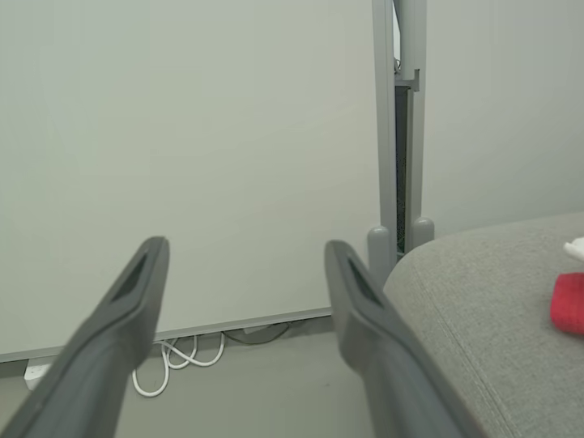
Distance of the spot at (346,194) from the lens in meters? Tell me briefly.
Somewhere near 0.703 metres.
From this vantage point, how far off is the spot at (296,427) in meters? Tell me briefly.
0.641 metres.
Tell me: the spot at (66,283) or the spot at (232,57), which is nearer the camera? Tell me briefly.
Looks like the spot at (232,57).
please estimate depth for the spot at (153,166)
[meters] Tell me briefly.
Depth: 0.640 metres.
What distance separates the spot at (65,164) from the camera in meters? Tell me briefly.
About 0.620 metres.
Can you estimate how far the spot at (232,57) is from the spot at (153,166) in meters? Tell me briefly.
Around 0.214 metres.
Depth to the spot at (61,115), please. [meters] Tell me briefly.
Close to 0.590 metres.
